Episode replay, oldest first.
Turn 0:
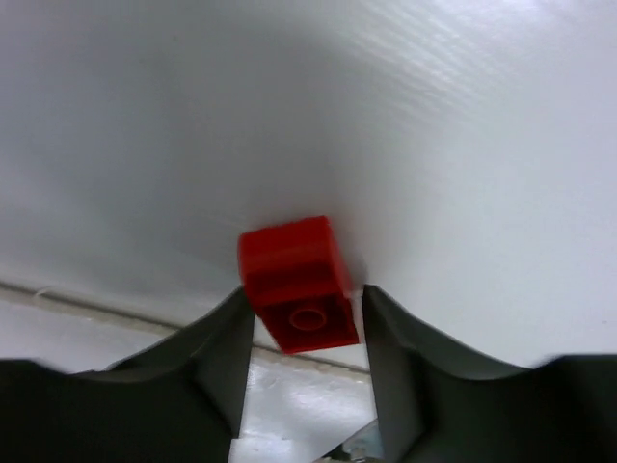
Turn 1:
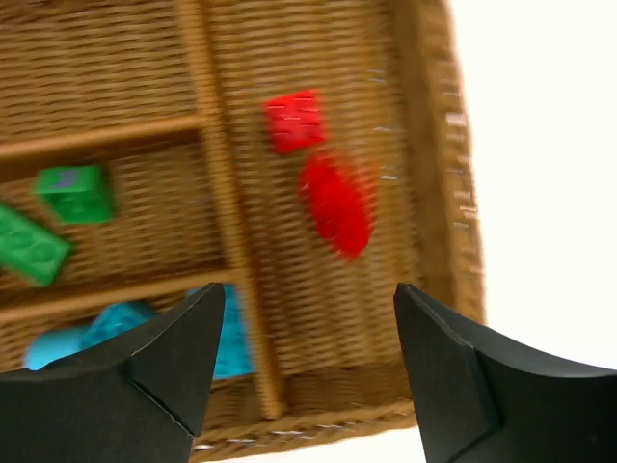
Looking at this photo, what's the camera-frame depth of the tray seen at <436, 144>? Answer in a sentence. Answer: The tray seen at <436, 144> sits about 20 centimetres away.
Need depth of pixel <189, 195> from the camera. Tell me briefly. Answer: 25 centimetres.
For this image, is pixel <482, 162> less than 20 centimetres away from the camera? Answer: no
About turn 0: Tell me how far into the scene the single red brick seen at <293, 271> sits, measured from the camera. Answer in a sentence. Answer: It's roughly 12 centimetres from the lens.
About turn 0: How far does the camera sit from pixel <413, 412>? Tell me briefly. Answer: Roughly 8 centimetres from the viewpoint.
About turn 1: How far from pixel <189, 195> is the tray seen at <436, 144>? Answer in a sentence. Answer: My estimate is 16 centimetres.
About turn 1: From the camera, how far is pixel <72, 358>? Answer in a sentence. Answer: It's 8 centimetres away.
